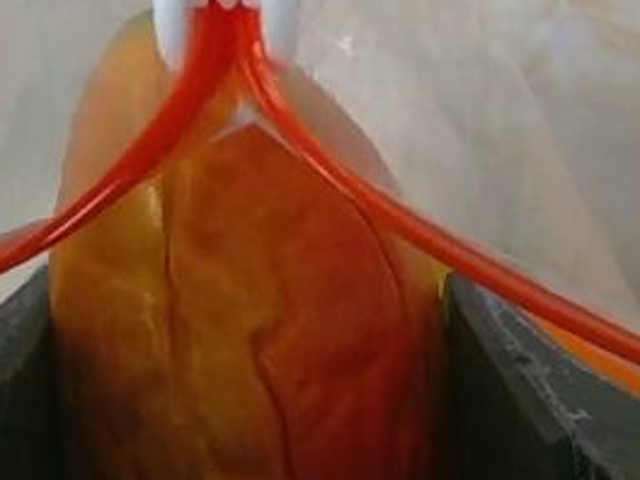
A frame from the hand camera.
the spot at pixel [153, 449] depth estimate (cm): 10.8
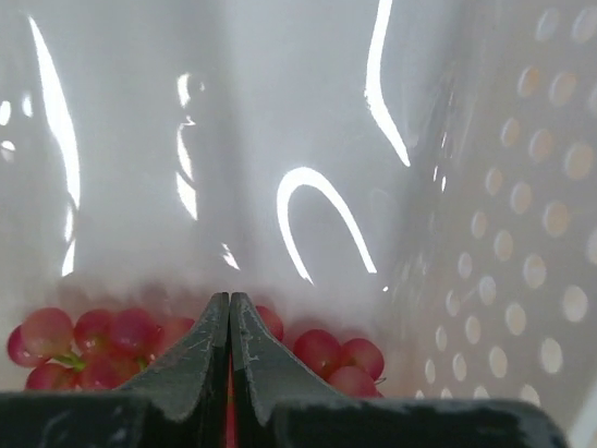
the spot at pixel [68, 99] depth estimate (cm): 15.8
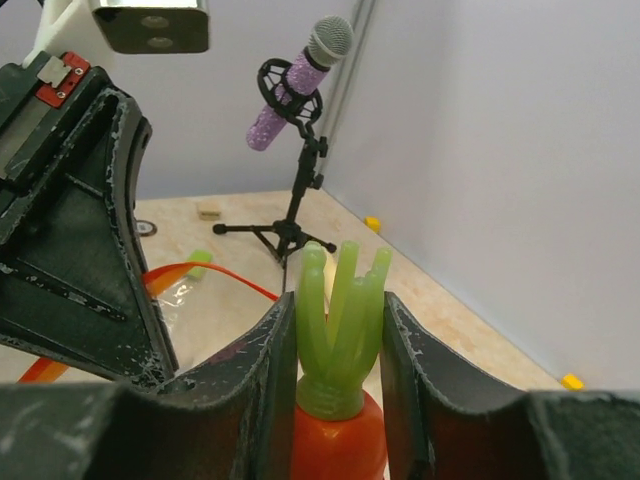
the spot at pixel [552, 154] depth estimate (cm): 59.8
